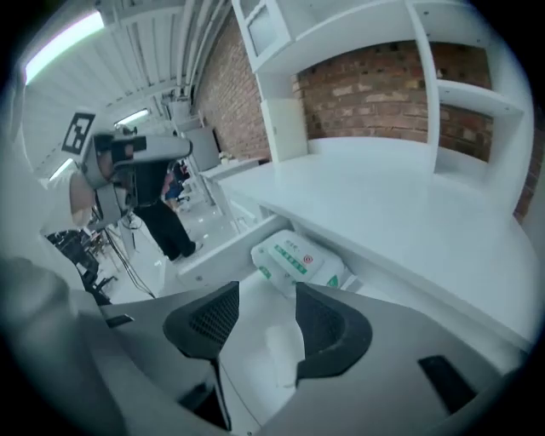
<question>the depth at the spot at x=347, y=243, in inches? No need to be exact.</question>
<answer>Roughly 5 in from the viewpoint.</answer>
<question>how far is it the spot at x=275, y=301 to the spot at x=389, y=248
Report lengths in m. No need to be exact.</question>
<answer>It's about 0.20 m.</answer>
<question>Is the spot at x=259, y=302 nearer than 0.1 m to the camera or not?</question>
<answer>no</answer>
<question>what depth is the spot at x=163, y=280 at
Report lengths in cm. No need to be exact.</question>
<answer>Depth: 16 cm.</answer>
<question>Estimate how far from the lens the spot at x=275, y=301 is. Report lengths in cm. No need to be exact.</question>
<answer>Approximately 21 cm.</answer>
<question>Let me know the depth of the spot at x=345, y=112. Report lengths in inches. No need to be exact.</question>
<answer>20 in.</answer>
